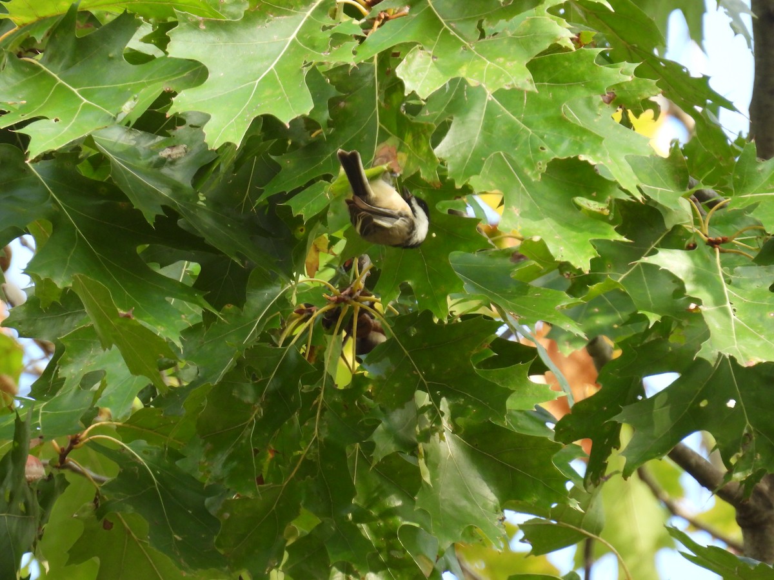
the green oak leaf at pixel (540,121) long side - 170 mm
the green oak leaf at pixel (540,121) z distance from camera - 994 mm
